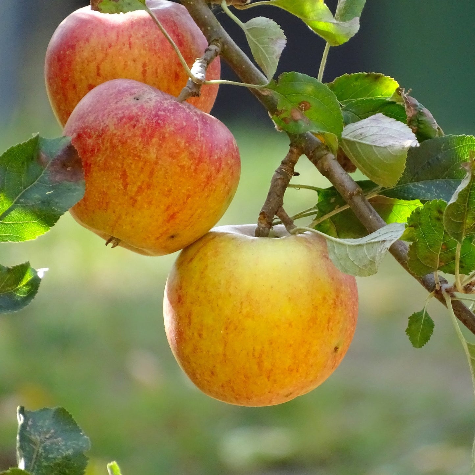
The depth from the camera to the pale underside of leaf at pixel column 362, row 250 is 31.9 centimeters.
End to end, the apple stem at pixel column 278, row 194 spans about 4.0 centimeters.
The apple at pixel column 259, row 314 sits 35.7 centimeters from the camera.
